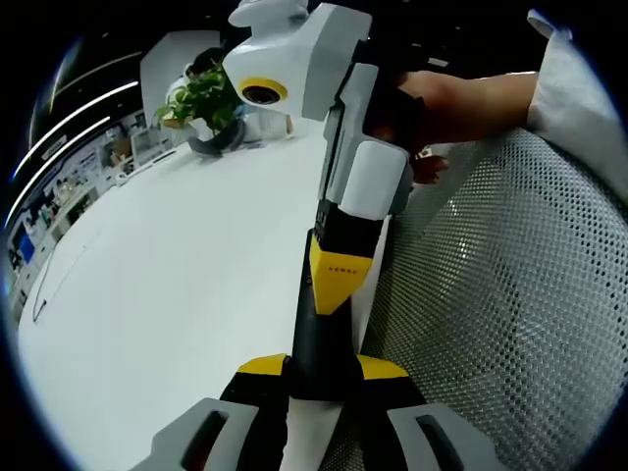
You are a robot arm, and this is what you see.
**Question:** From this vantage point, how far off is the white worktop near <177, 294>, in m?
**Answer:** 0.159

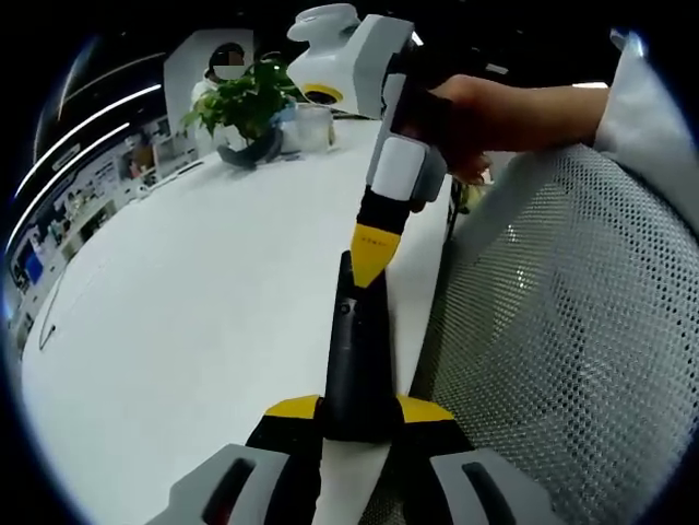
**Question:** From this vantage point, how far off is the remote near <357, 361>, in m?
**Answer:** 0.122

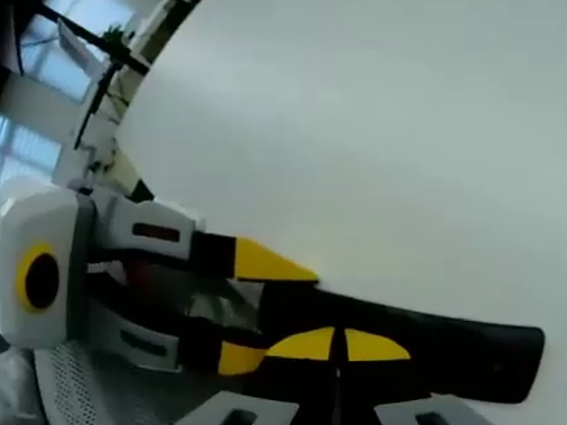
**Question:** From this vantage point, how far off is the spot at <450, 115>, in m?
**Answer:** 0.128

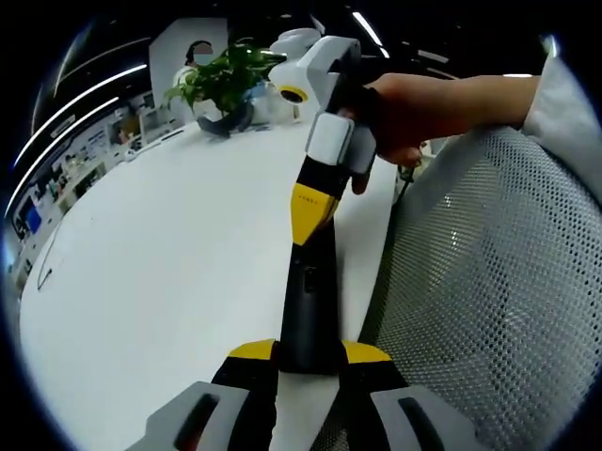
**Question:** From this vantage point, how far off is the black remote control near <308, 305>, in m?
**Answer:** 0.125

